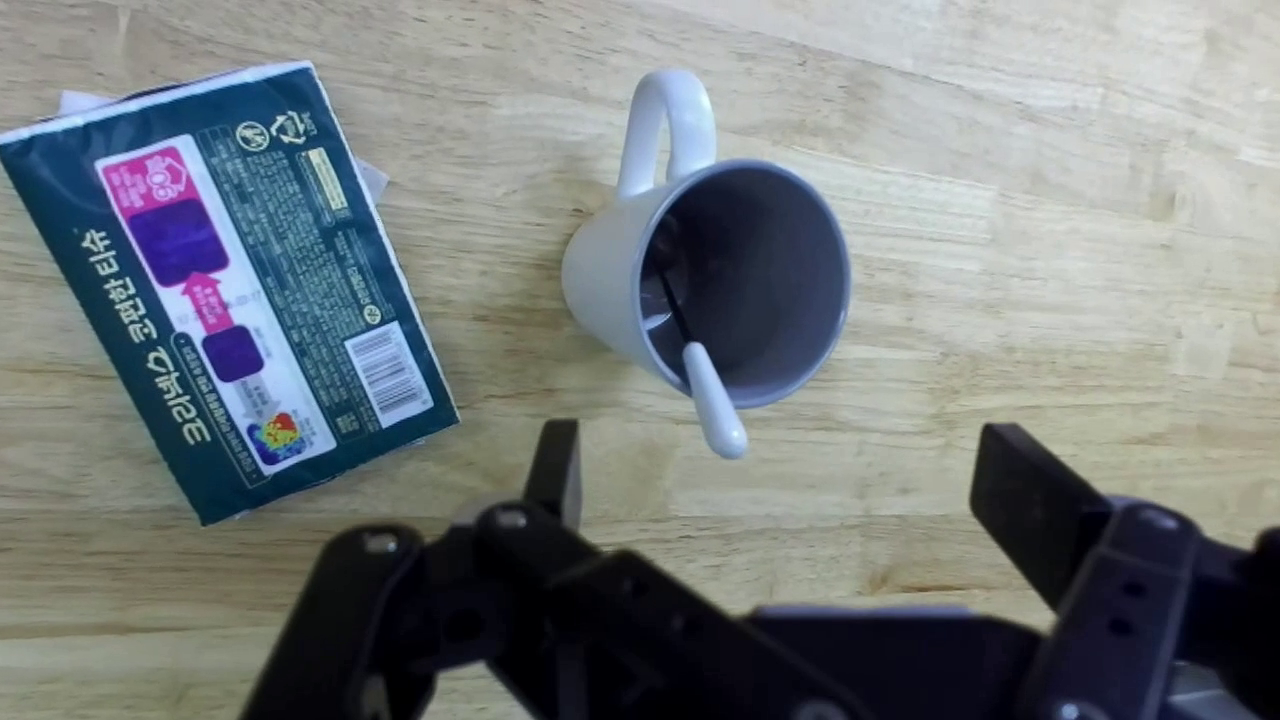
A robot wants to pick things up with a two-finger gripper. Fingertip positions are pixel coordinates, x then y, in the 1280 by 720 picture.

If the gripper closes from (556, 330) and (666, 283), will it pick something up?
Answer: Yes

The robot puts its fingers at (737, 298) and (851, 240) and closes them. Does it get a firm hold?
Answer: Yes

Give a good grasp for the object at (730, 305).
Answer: [[652, 426], [869, 366]]

